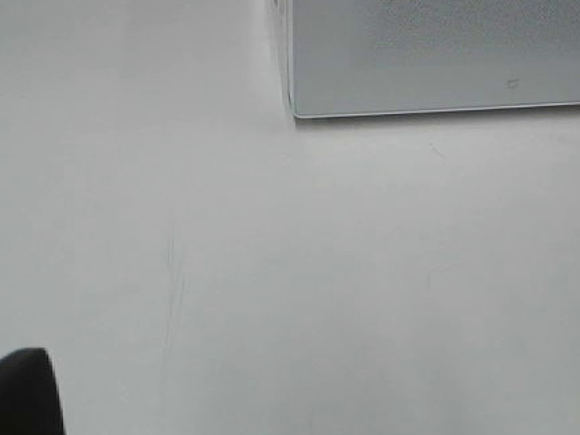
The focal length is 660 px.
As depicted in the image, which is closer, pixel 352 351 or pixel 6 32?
pixel 352 351

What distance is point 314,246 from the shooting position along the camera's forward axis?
46.6 centimetres

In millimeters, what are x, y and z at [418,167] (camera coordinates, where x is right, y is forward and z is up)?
(101, 517, 40)

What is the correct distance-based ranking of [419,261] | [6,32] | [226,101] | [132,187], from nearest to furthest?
[419,261]
[132,187]
[226,101]
[6,32]

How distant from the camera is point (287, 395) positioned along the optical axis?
0.393 m

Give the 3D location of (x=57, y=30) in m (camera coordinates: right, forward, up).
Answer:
(-0.219, 0.646, 0.177)

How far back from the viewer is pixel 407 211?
485 mm

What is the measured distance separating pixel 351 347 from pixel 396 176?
0.155 m

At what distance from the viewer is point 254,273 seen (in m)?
0.453

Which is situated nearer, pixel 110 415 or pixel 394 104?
pixel 110 415

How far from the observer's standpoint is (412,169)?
1.688 feet

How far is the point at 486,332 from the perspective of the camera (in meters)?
0.417

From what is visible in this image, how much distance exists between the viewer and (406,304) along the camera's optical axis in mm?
433

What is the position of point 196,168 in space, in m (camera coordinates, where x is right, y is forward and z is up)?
(-0.072, 0.521, 0.038)

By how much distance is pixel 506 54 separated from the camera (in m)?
0.502

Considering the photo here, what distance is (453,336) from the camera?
0.416 m

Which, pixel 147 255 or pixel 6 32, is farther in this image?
pixel 6 32

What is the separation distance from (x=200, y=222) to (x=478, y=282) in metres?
0.201

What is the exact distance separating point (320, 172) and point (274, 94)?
103mm

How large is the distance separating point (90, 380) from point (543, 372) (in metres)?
0.273

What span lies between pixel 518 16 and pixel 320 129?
0.174 metres

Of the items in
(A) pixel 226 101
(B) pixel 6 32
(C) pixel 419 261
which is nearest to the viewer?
(C) pixel 419 261

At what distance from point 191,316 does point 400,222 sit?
0.163 m
